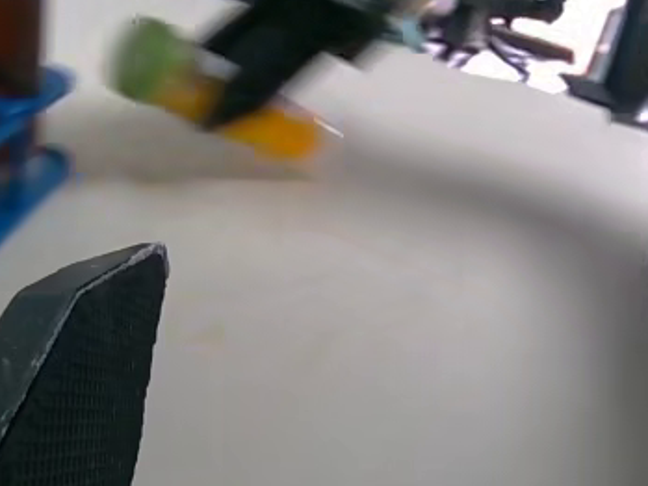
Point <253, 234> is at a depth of 12.1 inches.
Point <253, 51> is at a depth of 13.2 inches.
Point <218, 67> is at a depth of 13.2 inches.
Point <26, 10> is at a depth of 10.2 inches.
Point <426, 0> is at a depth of 12.6 inches.
